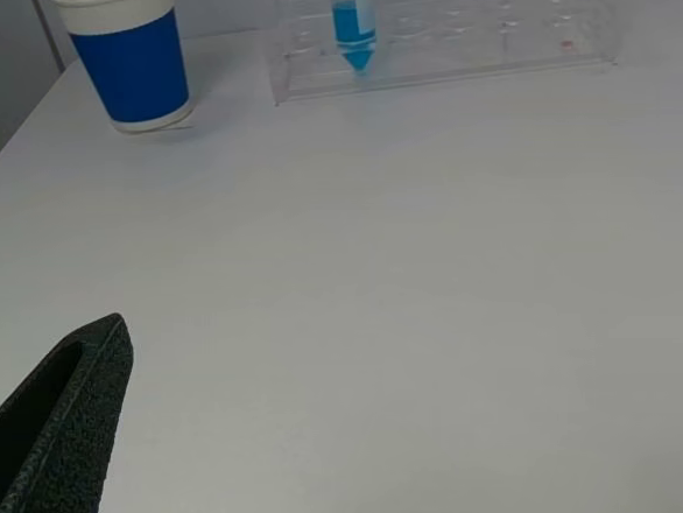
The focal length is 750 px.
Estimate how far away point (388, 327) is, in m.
0.331
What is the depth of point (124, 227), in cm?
42.3
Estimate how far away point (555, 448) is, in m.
0.270
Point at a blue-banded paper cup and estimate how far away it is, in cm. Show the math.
Location: (118, 20)
Edges: (81, 57), (178, 40)
Span in the image = sqrt((178 - 81)**2 + (57 - 40)**2) = 98 px
Actual span ~ 6.3 cm
Depth = focal length * actual span / span in the image = 750 * 6.3 / 98 = 48.2 cm
